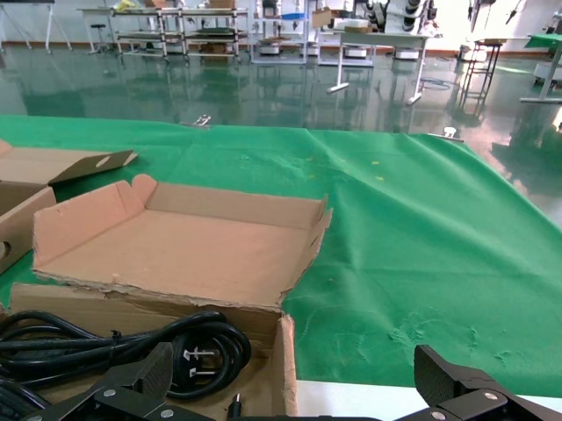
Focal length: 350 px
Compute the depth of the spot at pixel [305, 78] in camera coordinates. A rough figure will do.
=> about 3.7 m
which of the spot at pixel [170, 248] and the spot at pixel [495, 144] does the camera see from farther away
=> the spot at pixel [495, 144]
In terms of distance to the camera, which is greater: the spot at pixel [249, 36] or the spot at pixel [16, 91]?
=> the spot at pixel [249, 36]
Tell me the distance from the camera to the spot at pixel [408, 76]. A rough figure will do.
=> about 3.7 m
